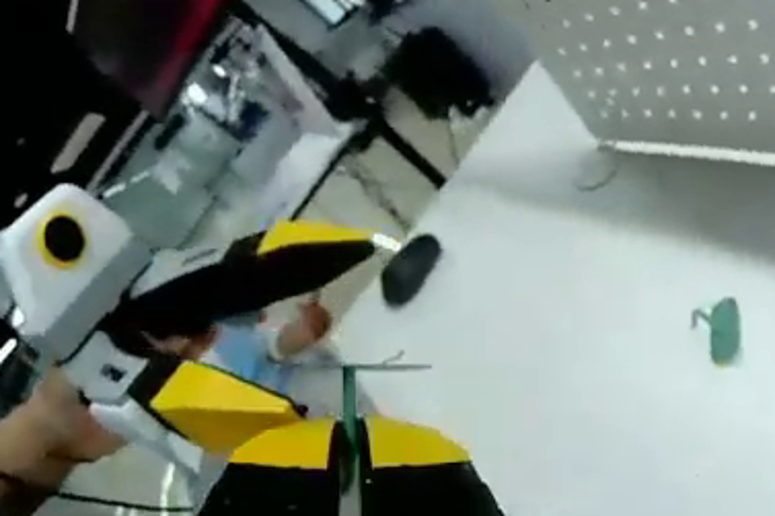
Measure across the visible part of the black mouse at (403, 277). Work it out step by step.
Actual size ~ 9.2 cm
Edge pixels: (385, 299), (435, 241)
Size in the image = sqrt((435 - 385)**2 + (299 - 241)**2) = 77 px
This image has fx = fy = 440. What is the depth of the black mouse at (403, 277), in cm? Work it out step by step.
Distance from the camera = focal length * actual size / size in the image = 440 * 9.2 / 77 = 52.6 cm
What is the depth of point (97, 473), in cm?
272.3
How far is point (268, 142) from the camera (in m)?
4.761
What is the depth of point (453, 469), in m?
0.076
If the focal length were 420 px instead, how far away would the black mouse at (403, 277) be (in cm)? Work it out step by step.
Distance from the camera = focal length * actual size / size in the image = 420 * 9.2 / 77 = 50.2 cm
